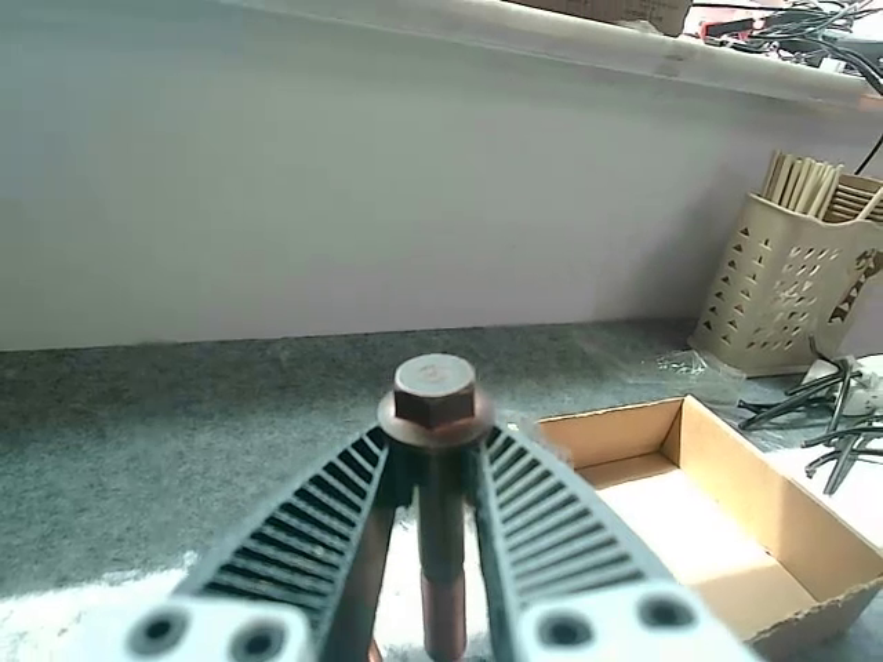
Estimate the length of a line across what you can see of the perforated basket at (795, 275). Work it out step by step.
Physical span ~ 12.3 cm
Edge pixels: (722, 262), (854, 315)
Apparent span = sqrt((854 - 722)**2 + (315 - 262)**2) = 142 px
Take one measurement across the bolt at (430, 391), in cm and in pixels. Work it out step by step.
Physical span ~ 1.6 cm
Edge pixels: (393, 391), (473, 391)
Apparent span = 473 - 393 = 80 px
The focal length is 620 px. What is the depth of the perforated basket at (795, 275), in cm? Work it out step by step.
Depth = focal length * physical span / apparent span = 620 * 12.3 / 142 = 53.7 cm
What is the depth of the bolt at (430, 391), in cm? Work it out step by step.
Depth = focal length * physical span / apparent span = 620 * 1.6 / 80 = 12.4 cm
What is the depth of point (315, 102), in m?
0.41
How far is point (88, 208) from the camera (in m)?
0.40
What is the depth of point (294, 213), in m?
0.45
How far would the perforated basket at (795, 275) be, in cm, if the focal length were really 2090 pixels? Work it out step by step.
Depth = focal length * physical span / apparent span = 2090 * 12.3 / 142 = 181.0 cm
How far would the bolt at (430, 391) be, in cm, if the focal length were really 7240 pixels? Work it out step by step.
Depth = focal length * physical span / apparent span = 7240 * 1.6 / 80 = 144.8 cm
